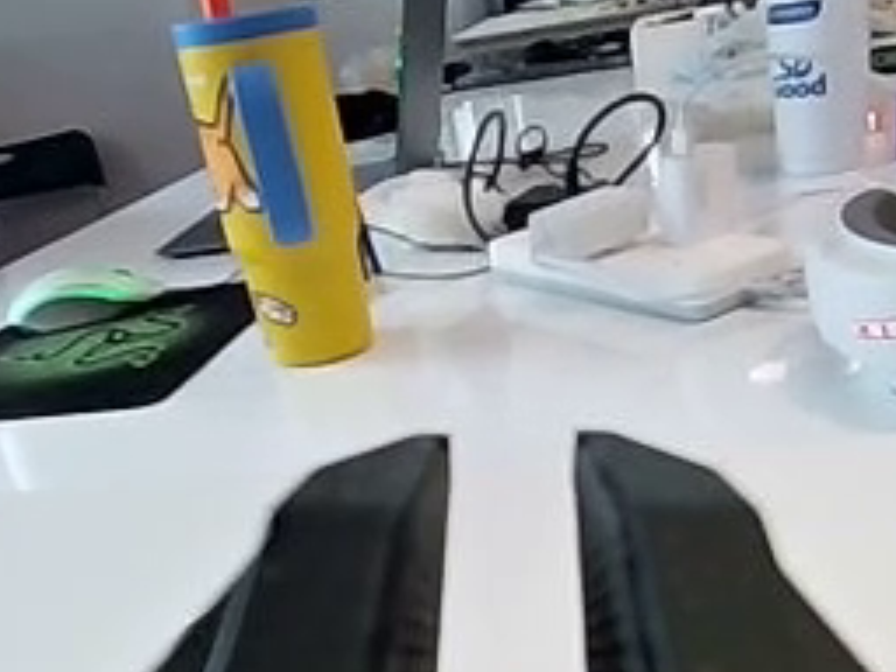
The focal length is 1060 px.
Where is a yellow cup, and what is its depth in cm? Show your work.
Pixel: (260, 85)
Edges: (243, 19), (319, 361)
Span in the image = sqrt((319 - 243)^2 + (361 - 19)^2) = 350 px
True span ≈ 20.1 cm
Depth = focal length * true span / span in the image = 1060 * 20.1 / 350 = 60.9 cm
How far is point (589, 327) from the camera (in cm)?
64.5
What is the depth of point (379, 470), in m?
0.09
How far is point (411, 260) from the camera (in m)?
0.88
